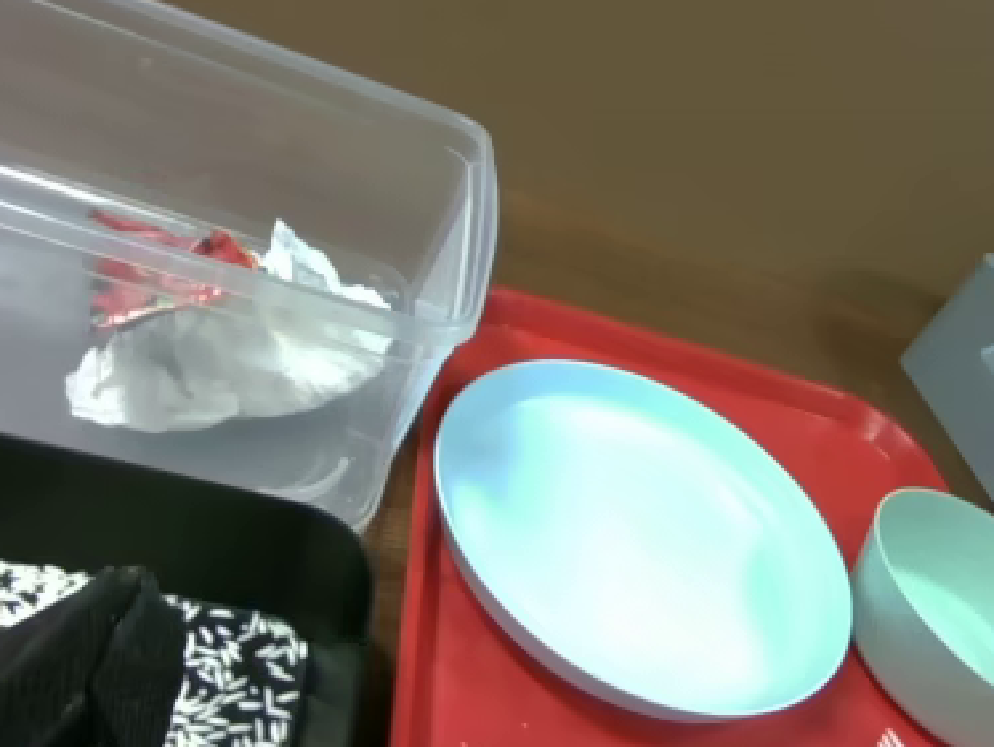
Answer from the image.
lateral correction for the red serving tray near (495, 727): left
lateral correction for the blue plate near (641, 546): right
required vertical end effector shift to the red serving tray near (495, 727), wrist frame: 163 millimetres down
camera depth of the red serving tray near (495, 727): 268 millimetres
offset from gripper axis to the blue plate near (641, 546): 20 millimetres right; 176 millimetres down
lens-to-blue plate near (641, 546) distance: 361 millimetres
